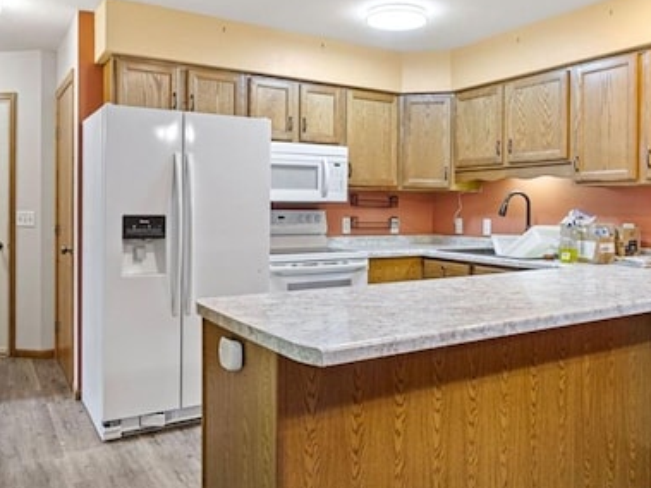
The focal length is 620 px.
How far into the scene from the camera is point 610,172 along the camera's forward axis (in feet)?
11.1

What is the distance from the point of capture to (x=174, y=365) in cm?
328

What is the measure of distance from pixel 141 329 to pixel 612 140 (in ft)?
8.90

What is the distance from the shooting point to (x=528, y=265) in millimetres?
3539

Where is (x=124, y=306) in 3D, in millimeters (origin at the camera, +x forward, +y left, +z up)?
(3158, 997, -311)

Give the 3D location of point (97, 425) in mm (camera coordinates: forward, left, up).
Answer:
(3267, 1166, -926)

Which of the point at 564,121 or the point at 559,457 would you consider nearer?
the point at 559,457

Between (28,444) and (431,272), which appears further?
(431,272)

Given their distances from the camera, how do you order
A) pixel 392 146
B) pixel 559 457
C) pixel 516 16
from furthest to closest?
pixel 392 146 > pixel 516 16 > pixel 559 457

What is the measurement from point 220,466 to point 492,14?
9.85 feet

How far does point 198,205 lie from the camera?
129 inches

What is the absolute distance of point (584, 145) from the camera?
3.52 metres

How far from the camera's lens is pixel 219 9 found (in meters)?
3.70

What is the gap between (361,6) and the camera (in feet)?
11.7

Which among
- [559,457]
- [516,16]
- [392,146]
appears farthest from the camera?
[392,146]

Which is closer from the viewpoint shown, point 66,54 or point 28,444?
point 28,444

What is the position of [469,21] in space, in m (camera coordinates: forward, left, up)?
(3.82, -0.90, 1.39)

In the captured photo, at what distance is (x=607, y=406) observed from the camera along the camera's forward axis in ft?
7.16

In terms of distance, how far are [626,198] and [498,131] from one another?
3.03 feet

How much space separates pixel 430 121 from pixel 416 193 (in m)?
0.71

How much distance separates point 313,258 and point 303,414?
239cm

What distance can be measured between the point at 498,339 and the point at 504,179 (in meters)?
2.75

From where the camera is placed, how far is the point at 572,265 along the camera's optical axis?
3.34 meters
